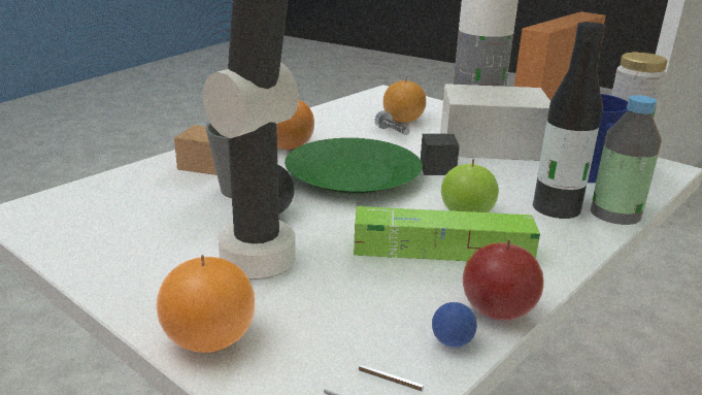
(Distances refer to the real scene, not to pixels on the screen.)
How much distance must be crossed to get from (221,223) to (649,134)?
513 millimetres

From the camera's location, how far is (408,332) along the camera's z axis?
602mm

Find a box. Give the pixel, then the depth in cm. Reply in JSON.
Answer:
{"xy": [496, 121], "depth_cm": 96.4}

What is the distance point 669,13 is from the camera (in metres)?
1.959

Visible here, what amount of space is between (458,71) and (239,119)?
1.911 ft

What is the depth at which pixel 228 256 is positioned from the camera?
66.7cm

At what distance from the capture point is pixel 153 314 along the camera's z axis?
0.615 metres

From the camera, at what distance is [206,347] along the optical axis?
21.24 inches

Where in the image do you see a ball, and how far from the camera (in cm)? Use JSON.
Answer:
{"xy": [454, 324], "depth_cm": 56.2}

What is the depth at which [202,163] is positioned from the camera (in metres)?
0.904

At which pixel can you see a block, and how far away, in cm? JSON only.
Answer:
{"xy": [438, 154], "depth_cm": 91.4}

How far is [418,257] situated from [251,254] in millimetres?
185

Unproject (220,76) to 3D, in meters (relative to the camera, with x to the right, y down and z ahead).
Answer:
(-0.119, -0.109, 0.594)

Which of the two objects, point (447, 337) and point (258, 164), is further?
point (258, 164)

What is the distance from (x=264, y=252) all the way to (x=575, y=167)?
1.279 feet

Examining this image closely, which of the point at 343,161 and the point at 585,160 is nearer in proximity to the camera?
the point at 585,160

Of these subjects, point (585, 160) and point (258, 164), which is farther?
point (585, 160)

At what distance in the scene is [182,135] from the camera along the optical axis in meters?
0.907

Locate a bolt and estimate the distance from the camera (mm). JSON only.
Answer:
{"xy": [387, 123], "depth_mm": 1078}

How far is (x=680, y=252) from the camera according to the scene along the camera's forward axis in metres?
2.102

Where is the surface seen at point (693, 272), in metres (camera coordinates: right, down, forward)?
(1.035, 0.228, 1.991)
